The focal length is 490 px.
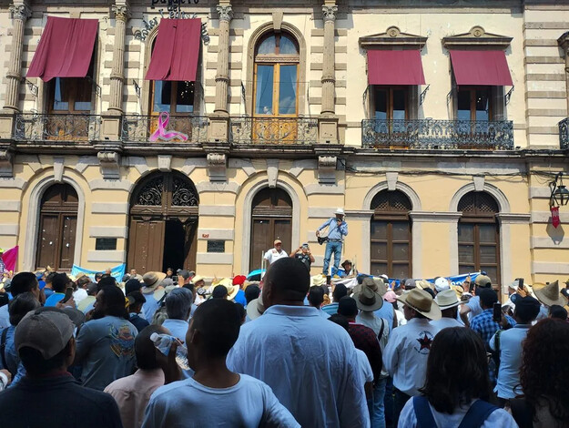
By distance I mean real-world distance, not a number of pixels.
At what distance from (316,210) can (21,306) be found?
13260 millimetres

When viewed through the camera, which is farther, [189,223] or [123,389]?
[189,223]

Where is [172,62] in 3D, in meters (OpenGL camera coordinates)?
(-4.17, 5.65, -18.19)

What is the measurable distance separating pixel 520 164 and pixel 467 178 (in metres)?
1.98

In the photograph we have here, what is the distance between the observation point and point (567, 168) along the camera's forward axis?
17.4m

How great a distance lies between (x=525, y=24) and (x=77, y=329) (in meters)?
18.9

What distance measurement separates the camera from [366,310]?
637 cm

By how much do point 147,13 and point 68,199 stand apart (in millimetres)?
7827

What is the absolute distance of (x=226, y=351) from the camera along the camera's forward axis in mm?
2594

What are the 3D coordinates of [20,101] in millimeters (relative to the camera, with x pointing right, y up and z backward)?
(-10095, 4299, -18656)

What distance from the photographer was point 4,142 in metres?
17.7

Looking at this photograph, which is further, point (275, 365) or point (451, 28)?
point (451, 28)

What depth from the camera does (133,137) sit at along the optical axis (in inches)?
717

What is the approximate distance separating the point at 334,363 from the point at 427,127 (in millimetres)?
16180

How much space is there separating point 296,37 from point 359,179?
6093 mm

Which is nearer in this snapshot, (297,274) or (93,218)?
(297,274)

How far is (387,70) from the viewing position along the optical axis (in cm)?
1797

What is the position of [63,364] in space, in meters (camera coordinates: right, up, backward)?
(-1.19, -0.81, -2.62)

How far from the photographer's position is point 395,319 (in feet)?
25.1

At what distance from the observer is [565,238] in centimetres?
1709

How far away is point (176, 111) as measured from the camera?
18766 millimetres
